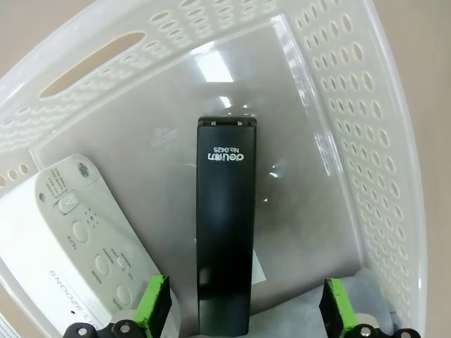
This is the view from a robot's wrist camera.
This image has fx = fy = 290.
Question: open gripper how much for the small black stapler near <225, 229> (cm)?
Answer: around 2.9 centimeters

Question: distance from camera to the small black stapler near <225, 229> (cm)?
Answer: around 14.3 centimeters

